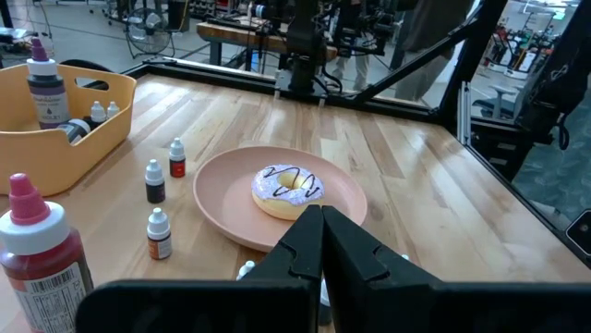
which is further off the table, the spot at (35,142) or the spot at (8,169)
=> spot at (35,142)
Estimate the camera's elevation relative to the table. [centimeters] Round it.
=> 22
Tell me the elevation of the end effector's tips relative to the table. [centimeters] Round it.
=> 15
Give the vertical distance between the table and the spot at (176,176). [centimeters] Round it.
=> 0
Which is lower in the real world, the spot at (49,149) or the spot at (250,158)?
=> spot at (250,158)
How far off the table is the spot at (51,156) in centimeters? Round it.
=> 5
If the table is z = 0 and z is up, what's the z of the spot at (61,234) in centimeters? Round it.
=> 8
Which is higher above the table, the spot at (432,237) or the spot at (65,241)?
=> spot at (65,241)
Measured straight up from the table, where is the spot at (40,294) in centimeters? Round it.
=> 5
